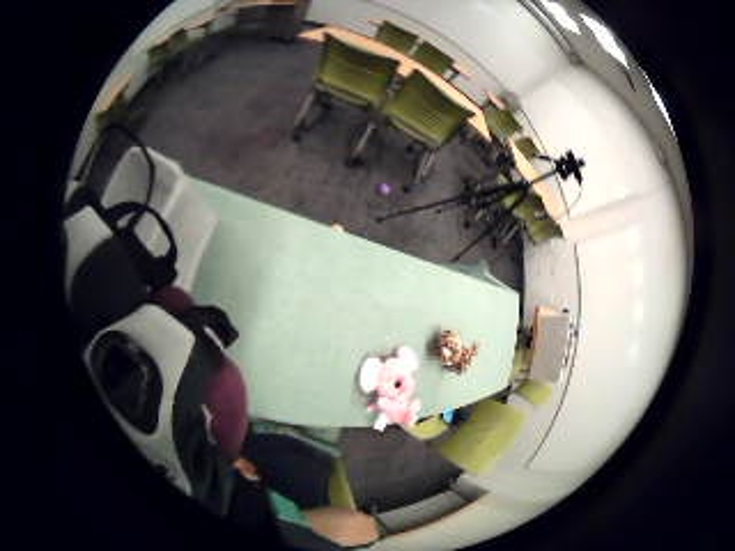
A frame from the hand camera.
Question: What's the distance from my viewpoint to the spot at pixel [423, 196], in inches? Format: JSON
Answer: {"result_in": 56.4}

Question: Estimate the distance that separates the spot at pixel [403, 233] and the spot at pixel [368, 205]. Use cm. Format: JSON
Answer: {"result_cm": 32.6}

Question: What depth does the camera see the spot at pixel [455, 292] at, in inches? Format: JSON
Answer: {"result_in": 18.6}

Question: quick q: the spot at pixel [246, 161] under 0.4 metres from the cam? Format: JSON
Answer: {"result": false}

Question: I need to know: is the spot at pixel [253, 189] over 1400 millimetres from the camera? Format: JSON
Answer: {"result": false}

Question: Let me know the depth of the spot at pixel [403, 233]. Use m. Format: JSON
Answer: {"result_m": 1.277}

